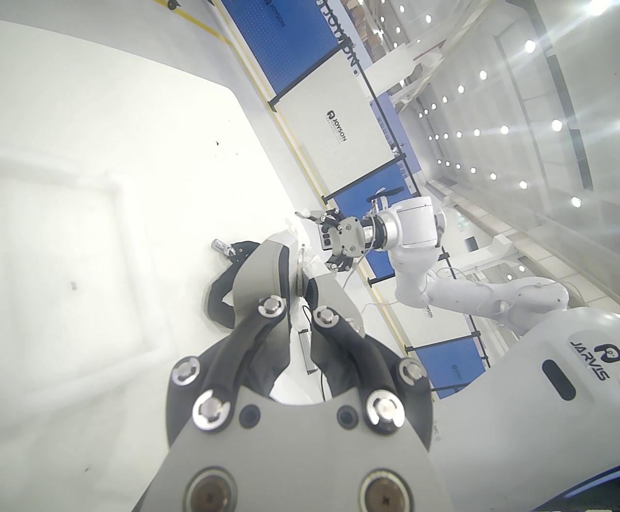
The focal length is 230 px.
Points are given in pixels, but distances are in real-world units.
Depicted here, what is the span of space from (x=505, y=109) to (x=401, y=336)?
5099 mm

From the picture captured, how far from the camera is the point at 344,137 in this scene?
283.3 cm

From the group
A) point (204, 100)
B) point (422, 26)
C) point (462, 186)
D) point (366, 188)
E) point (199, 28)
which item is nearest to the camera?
point (204, 100)

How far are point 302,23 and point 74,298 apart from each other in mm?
3425

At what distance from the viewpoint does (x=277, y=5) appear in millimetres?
2399

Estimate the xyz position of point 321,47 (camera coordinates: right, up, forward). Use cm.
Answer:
(22.3, 232.7, 247.7)

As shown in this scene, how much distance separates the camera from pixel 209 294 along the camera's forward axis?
0.397 metres

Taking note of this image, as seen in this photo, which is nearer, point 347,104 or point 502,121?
point 347,104

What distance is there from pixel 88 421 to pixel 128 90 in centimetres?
51.7

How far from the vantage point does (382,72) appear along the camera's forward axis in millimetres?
4708

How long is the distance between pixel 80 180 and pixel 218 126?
43.5 centimetres

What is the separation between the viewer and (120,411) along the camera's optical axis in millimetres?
243

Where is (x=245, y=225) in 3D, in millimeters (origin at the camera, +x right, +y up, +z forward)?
(-138, 76, 575)

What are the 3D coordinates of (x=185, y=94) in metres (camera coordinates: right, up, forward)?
(-0.279, 0.389, 0.540)

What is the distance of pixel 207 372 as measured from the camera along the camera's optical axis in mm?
72

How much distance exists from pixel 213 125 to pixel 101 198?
16.09 inches

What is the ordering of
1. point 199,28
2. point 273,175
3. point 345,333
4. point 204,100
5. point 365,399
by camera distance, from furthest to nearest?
point 199,28, point 273,175, point 204,100, point 345,333, point 365,399

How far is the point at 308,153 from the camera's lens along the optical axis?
3.086 m

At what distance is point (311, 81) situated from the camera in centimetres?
267.0

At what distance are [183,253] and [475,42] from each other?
22.817ft

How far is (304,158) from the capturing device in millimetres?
3136

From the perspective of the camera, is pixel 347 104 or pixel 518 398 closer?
pixel 518 398
